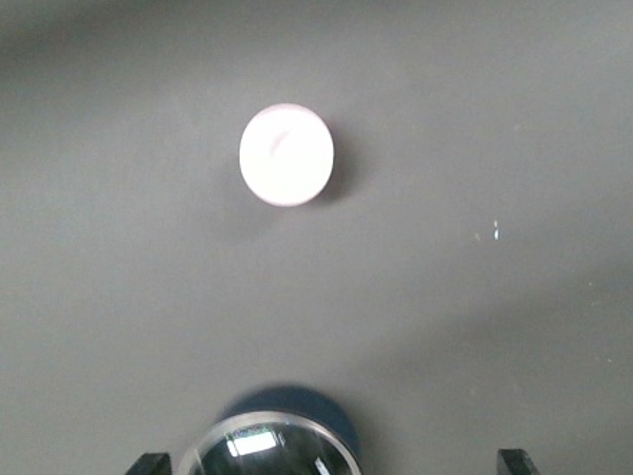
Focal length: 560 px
- Find the real distance, not the image one, between pixel (349,405) and pixel (609,175). Tell me briefly.
- The distance separating pixel (349,405) and pixel (609,175) is roughly 348 millimeters.
- Where along the depth axis is pixel (3,438), counting from the camera? Tell me briefly.
- Pixel (3,438) has a depth from the camera of 591 millimeters.
- Roughly how far is pixel (491,73) from pixel (587,468) in the actual scene? Tell me briefly.
- The estimated distance from pixel (587,468) to pixel (491,73) is 423 millimeters.
- For this image, is pixel (491,73) less than 1000 millimeters away from the camera?
- Yep.
- What distance separates pixel (587,468) from the camera? Tell me briefly.
- The image puts pixel (587,468) at a depth of 554 millimeters.
- Tell me the distance from the viewpoint to pixel (609,175). Tell me briefly.
- The camera is separated from pixel (609,175) by 524 millimeters.
